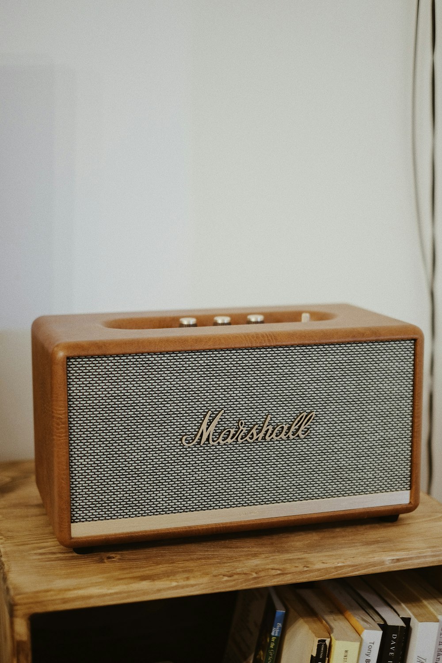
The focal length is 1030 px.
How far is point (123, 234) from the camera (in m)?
1.141
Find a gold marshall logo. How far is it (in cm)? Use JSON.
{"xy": [252, 432], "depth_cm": 90.9}
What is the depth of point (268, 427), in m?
0.913
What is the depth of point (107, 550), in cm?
91.3
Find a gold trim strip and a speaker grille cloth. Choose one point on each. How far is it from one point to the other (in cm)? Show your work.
Gold trim strip: pixel (238, 514), depth ≈ 92.1 cm
Speaker grille cloth: pixel (247, 390), depth ≈ 90.1 cm
Gap in the image plane ≈ 11.2 cm
Depth gap = 92.1 - 90.1 = 2.0 cm
Total distance = √(gap in the image plane² + depth gap²) = √(11.2² + 2.0²) = 11.4 cm
